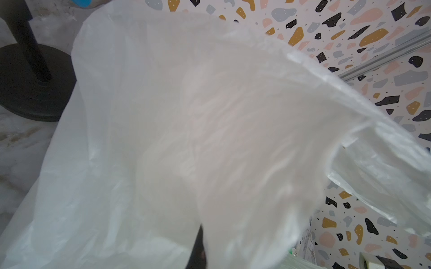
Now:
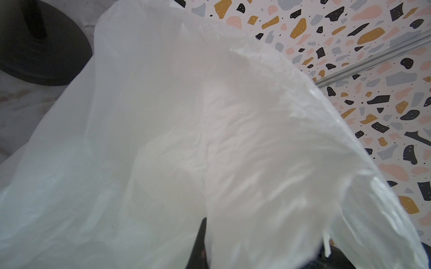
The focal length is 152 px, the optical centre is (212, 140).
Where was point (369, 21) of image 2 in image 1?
[370, 23]
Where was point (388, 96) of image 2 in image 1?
[397, 97]
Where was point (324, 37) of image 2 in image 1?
[324, 42]
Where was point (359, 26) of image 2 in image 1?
[359, 29]
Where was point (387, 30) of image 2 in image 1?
[390, 30]
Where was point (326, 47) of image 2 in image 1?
[326, 52]
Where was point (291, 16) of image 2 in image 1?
[287, 26]
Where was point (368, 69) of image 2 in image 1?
[374, 70]
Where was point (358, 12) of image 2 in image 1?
[356, 16]
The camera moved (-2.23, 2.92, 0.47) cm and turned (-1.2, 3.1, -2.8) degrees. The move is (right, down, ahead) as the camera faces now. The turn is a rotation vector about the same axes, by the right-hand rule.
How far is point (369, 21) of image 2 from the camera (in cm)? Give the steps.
Same point in image 1: (370, 23)
Lens distortion: small, but non-square pixels can throw off triangulation
Depth ≈ 45.8 cm
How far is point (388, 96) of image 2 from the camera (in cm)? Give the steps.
Same point in image 1: (397, 97)
Lens distortion: small
With the camera's turn undone = (397, 97) rotated by (1.2, -3.1, 2.8) degrees = (381, 105)
Parallax in y = 105 − 96 = 9 px, too small to triangulate
Depth ≈ 56.2 cm
